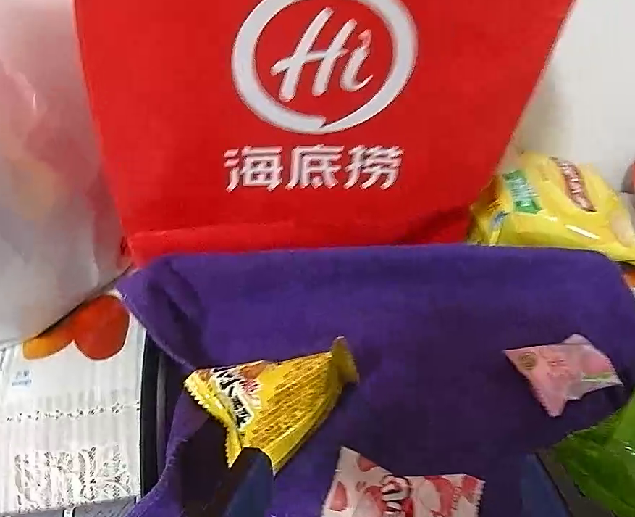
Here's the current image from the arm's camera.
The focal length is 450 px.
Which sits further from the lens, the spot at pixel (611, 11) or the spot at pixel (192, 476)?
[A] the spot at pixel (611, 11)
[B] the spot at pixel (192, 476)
A
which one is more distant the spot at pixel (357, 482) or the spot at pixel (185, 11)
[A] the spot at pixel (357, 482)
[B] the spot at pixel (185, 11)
A
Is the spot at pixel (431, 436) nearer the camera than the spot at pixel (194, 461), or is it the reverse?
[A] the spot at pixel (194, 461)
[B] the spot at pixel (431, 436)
A
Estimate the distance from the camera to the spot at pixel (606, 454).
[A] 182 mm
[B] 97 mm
A
